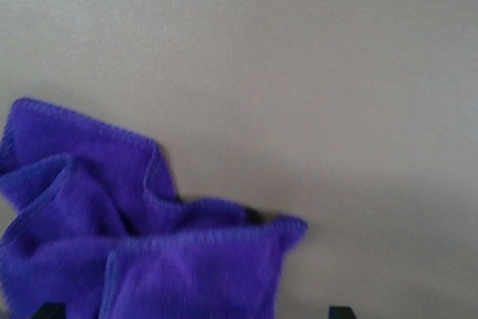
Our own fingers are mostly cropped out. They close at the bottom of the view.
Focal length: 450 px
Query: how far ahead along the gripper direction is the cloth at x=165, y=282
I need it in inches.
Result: 1.4 inches.
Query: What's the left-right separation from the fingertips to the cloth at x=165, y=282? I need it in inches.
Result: Left by 0.7 inches.
